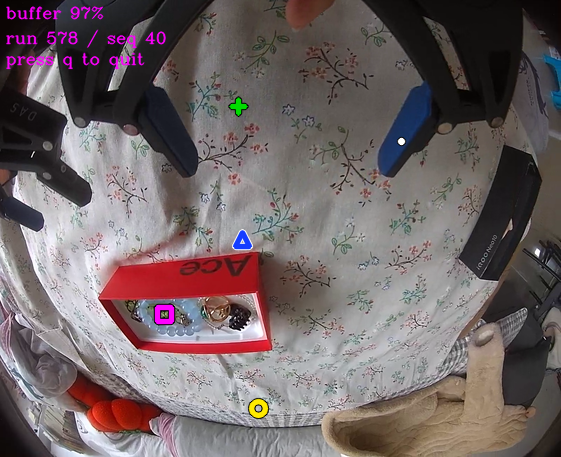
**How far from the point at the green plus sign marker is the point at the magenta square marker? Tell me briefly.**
0.207 m

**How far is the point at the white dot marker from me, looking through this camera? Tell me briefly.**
0.079 m from the camera.

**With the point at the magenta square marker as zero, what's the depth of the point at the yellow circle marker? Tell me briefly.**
Around 0.170 m deeper.

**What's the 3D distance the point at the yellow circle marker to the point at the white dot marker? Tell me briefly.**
Looks like 0.515 m.

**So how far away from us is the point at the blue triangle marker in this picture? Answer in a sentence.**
I'd estimate 0.198 m.

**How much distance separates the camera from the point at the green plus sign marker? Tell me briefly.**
Close to 0.141 m.

